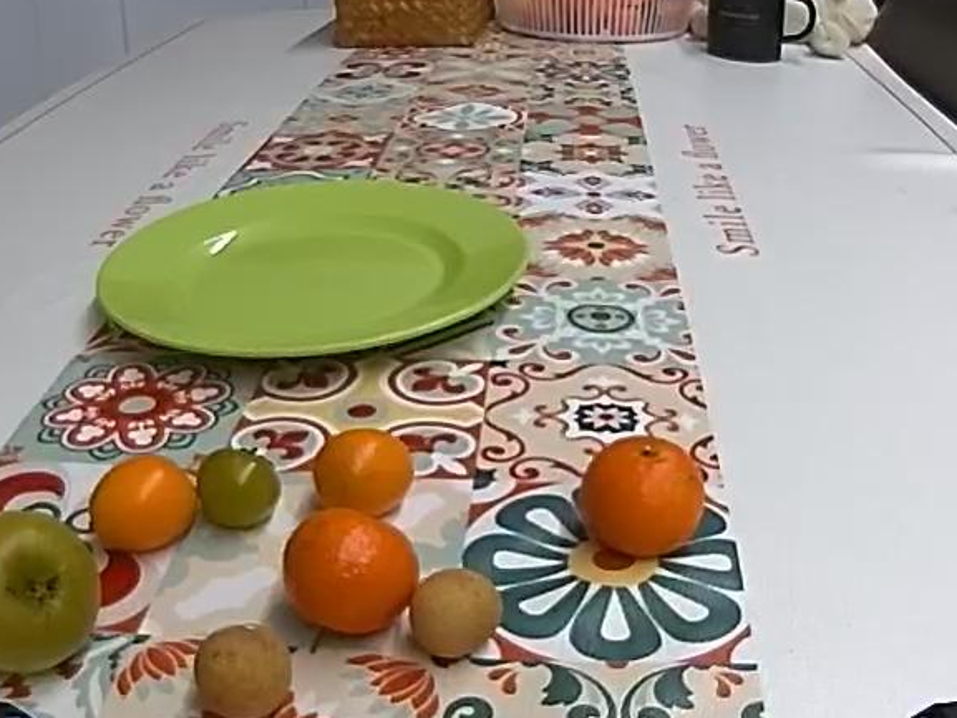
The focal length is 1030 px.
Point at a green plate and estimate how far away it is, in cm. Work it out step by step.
Position in the image: (286, 269)
Edges: (99, 288), (527, 249)
Apparent span = sqrt((527 - 99)**2 + (288 - 249)**2) = 430 px
Physical span ~ 21.3 cm
Distance from the camera = focal length * physical span / apparent span = 1030 * 21.3 / 430 = 51.0 cm
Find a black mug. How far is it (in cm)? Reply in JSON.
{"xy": [747, 7], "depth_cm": 97.9}
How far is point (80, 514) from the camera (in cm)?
35.3
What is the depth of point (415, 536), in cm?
34.1
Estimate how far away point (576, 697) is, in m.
0.28
